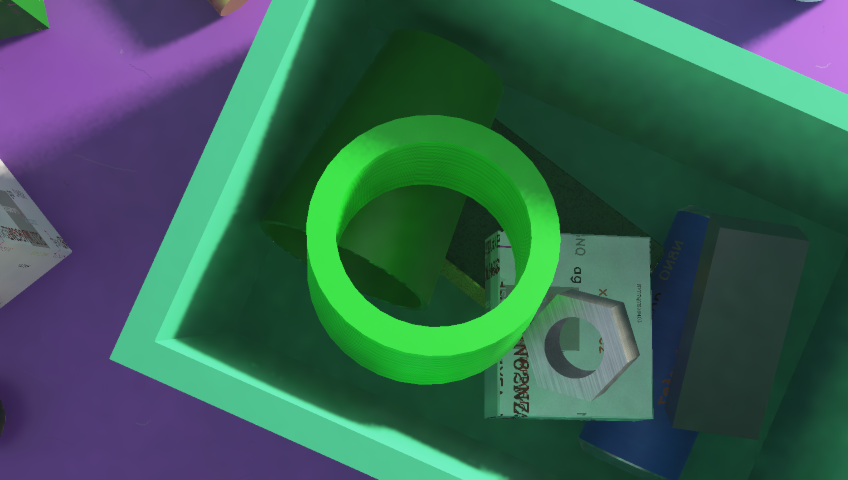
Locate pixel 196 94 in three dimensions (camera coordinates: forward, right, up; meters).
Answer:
(0.748, -0.120, 0.076)

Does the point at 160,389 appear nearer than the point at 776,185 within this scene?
No

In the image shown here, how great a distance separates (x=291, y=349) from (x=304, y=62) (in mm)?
204

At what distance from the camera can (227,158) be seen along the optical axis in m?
0.526

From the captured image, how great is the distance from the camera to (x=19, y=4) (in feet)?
2.276

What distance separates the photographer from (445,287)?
0.741 metres

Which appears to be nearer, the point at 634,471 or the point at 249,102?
the point at 249,102

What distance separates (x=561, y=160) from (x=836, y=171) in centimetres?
17.6

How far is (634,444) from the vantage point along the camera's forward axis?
685 millimetres

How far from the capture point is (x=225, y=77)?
29.49 inches

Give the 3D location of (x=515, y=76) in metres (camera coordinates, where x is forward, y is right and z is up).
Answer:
(0.709, 0.046, 0.081)

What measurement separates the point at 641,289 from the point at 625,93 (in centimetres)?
8.8

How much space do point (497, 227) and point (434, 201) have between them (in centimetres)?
7.2

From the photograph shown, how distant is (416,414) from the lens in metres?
0.728

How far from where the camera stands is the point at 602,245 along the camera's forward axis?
25.30 inches

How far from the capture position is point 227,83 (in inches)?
29.48

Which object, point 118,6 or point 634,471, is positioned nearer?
point 634,471
